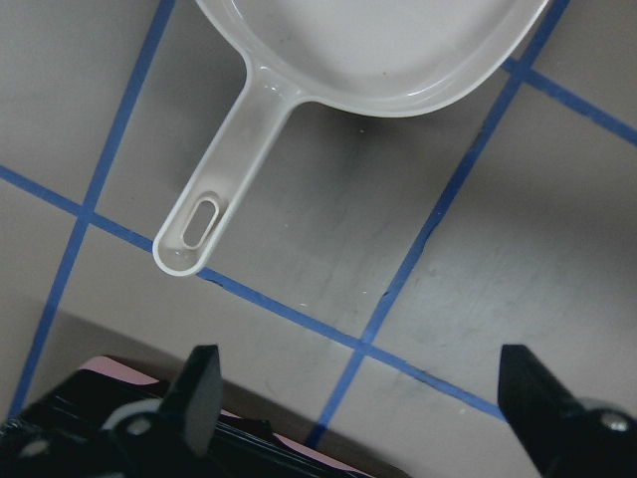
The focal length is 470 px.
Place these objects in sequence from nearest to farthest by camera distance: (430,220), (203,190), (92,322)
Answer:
(203,190)
(430,220)
(92,322)

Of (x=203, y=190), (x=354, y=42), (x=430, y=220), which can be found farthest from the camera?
(x=430, y=220)

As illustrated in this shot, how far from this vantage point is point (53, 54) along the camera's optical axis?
0.327 meters

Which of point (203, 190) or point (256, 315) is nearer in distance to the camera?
point (203, 190)

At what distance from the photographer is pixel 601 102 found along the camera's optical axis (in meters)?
0.330

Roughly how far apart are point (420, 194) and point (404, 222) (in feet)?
0.079

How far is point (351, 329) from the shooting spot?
0.375 m

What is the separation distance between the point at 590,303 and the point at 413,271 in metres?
0.143

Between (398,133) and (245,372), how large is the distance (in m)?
0.227

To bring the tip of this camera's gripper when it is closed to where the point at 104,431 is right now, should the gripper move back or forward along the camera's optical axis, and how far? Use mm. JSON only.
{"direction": "back", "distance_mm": 63}

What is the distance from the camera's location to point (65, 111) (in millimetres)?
336

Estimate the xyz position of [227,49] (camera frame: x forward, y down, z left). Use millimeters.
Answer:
(325, -132, 69)

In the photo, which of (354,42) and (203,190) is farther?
(354,42)

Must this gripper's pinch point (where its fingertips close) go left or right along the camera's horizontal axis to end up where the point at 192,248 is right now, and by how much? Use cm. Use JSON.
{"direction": "left", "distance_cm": 8.9}

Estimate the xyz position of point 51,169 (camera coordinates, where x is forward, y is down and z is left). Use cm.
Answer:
(34.7, -5.1, 20.6)

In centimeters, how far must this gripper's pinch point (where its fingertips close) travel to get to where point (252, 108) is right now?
16.7

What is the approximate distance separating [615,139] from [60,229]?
42.0 cm

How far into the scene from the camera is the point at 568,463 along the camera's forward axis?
76 mm

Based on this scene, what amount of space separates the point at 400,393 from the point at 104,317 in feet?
0.822

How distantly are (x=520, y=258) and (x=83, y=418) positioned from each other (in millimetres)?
335

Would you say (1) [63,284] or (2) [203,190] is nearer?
(2) [203,190]

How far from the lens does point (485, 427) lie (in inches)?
15.57

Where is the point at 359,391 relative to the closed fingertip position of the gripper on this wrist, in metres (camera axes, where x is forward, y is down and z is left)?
(0.230, 0.090, -0.016)

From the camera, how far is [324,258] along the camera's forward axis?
0.361 metres

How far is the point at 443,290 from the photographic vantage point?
36.6 centimetres

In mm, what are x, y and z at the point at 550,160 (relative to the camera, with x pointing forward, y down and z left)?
(341, -56, -164)

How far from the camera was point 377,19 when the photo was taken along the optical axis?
0.315 meters
